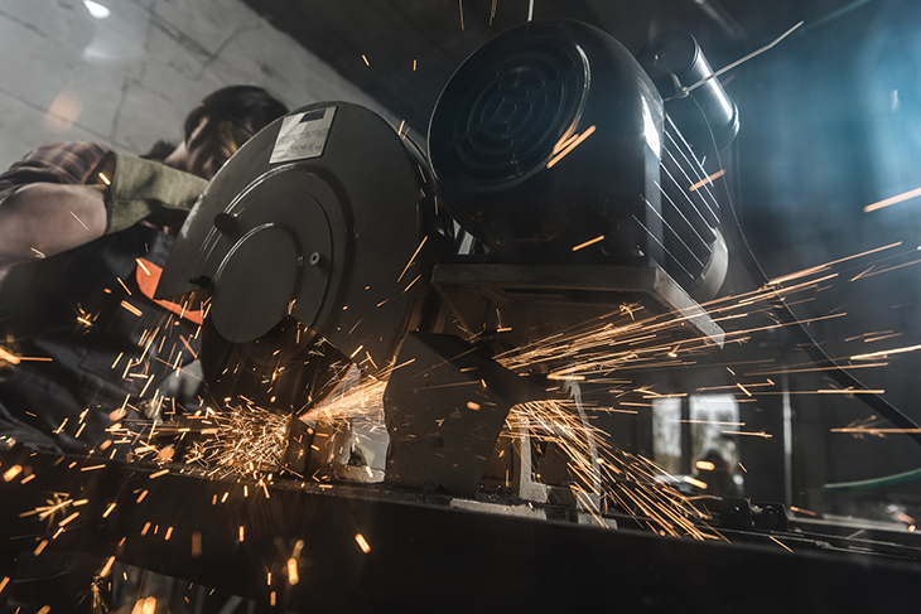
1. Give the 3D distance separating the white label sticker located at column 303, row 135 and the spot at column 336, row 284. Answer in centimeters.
22.2
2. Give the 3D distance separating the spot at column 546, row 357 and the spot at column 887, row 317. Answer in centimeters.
69.2
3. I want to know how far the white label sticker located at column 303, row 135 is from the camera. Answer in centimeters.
74.6
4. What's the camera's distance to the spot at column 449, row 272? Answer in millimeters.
576
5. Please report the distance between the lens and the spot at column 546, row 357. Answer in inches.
25.1
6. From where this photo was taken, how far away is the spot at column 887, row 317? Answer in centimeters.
98.8
